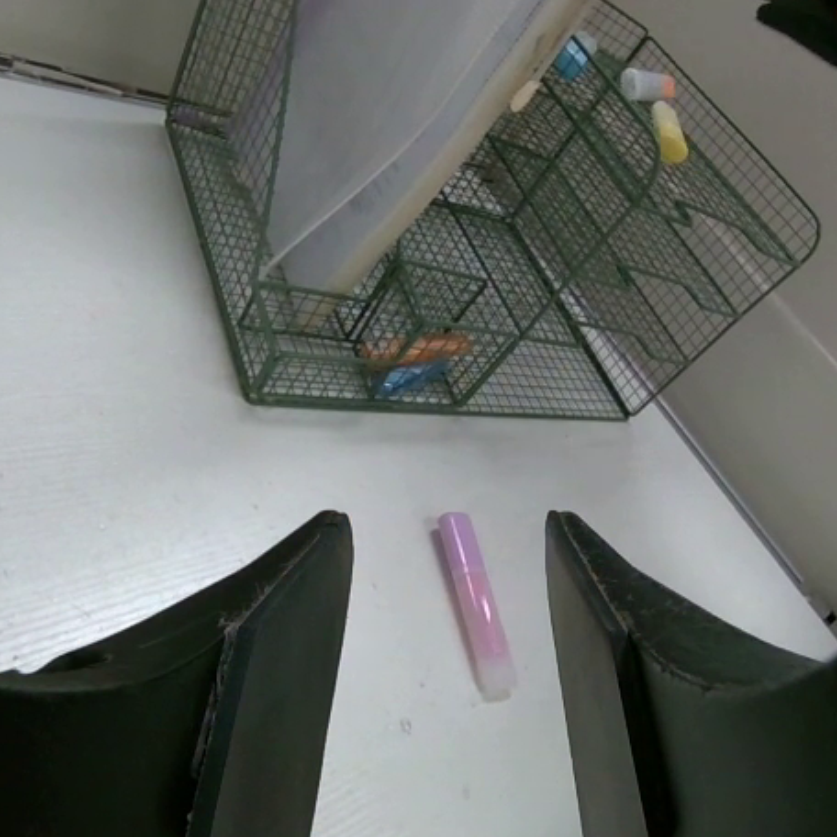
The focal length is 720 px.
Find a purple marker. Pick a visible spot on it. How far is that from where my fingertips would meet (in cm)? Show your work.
Where the fingertips would meet: at (446, 523), depth: about 14.9 cm
Purple marker: at (463, 555), depth: about 45.5 cm
Forward = object depth - fingertip depth = 45.5 - 14.9 = 30.6 cm
Right of the fingertips: about -0.1 cm
Down from the fingertips: about 5.3 cm
Distance = sqrt(forward^2 + right^2 + down^2) = sqrt(30.6^2 + (-0.1)^2 + 5.3^2) = 31.1 cm
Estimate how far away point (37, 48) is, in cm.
55.4
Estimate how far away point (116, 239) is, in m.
0.480
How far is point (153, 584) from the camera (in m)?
0.350
